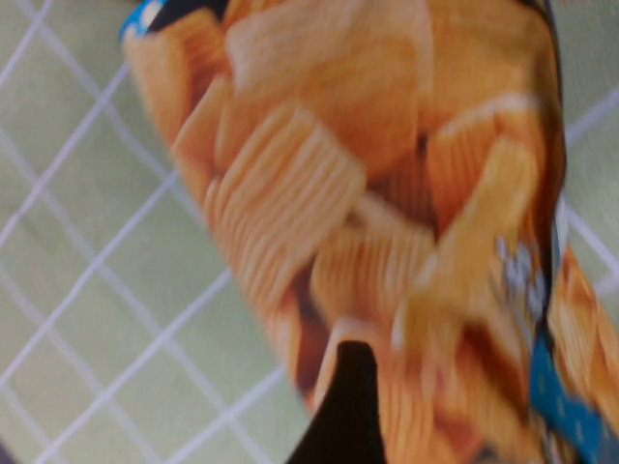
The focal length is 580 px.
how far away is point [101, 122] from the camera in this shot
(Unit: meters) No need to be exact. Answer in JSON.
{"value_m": 0.23}

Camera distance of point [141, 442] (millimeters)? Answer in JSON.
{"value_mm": 258}

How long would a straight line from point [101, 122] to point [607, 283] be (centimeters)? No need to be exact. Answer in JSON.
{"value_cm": 19}

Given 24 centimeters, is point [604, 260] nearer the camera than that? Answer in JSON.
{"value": true}

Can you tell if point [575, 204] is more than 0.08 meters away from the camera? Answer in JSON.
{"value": true}

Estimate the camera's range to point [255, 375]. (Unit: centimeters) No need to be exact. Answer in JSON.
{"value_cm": 23}

